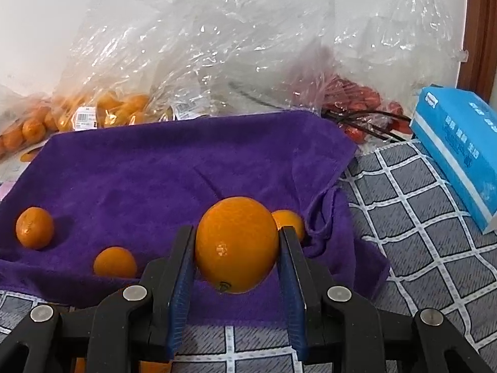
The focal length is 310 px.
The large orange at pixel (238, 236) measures 2.9 cm across.
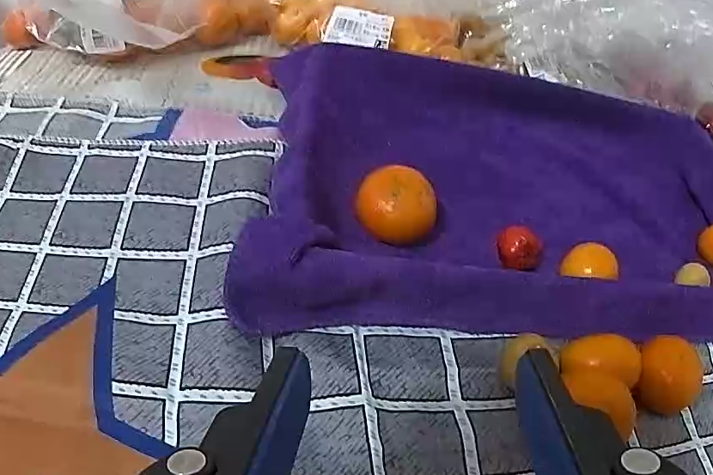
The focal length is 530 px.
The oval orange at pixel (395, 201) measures 4.2 cm across.
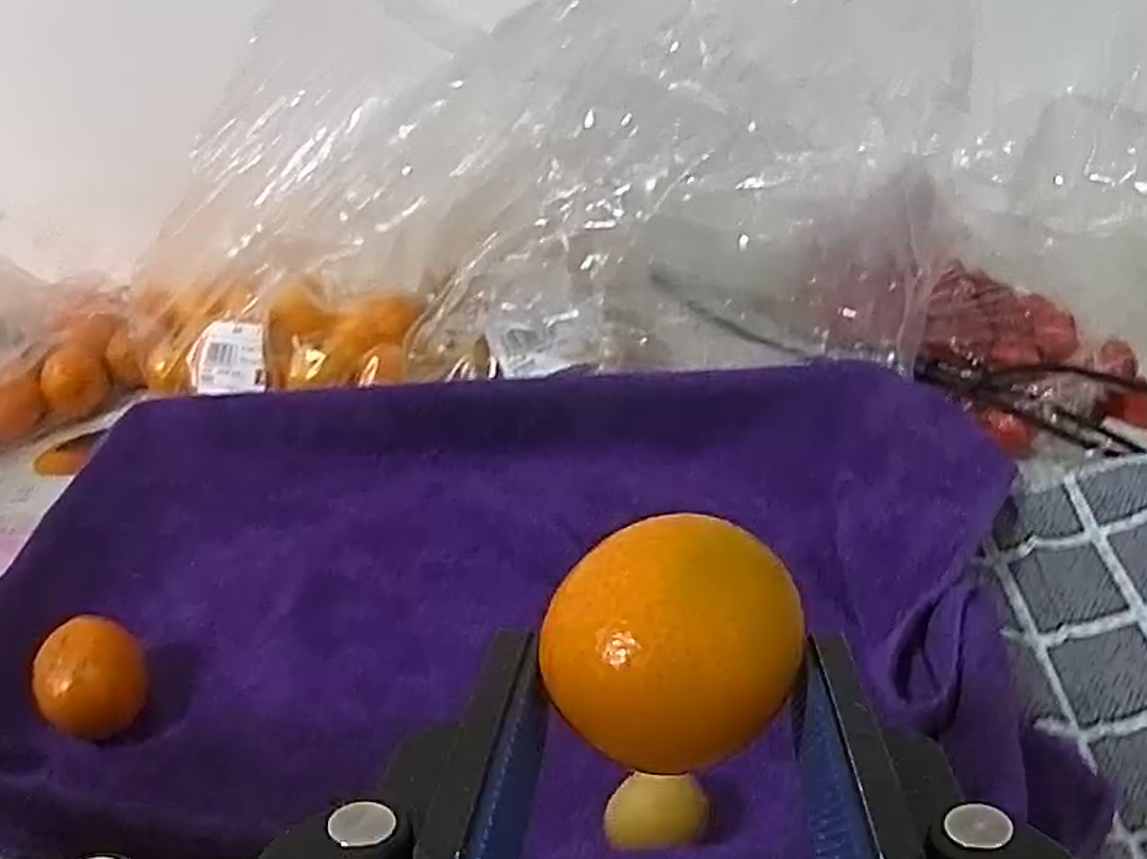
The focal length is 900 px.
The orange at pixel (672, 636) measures 3.3 cm across.
